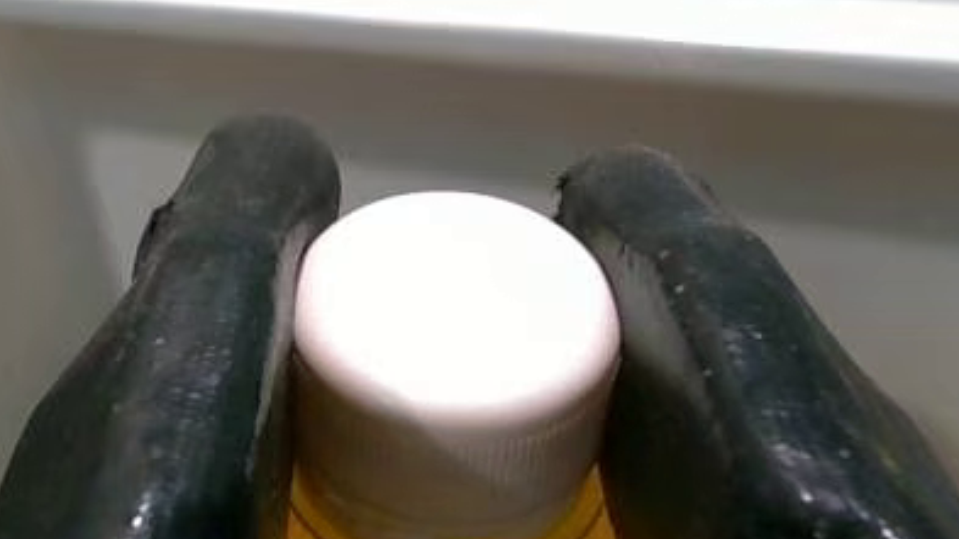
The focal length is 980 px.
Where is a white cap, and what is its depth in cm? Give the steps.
Position in the image: (455, 315)
Endpoints: (298, 378), (611, 378)
Size in the image = 611 - 298 = 313 px
True size ≈ 2.4 cm
Depth = focal length × true size / size in the image = 980 × 2.4 / 313 = 7.5 cm
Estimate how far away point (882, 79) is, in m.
0.128
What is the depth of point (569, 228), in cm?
9.5
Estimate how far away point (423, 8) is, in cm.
15.5
